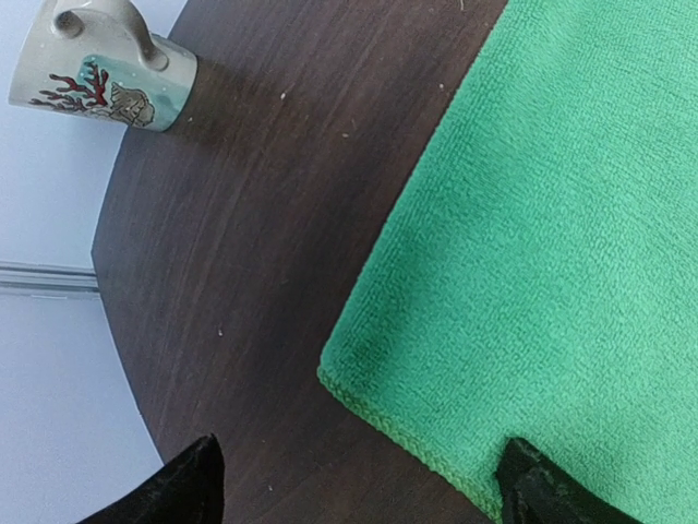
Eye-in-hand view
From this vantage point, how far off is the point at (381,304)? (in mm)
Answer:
116 mm
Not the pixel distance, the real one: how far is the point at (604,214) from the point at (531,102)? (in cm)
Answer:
3.8 cm
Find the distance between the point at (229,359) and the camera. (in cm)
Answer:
18.2 cm
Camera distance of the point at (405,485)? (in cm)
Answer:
11.6 cm
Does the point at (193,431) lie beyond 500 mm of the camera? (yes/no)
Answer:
no
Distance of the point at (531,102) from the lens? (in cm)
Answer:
9.0 cm
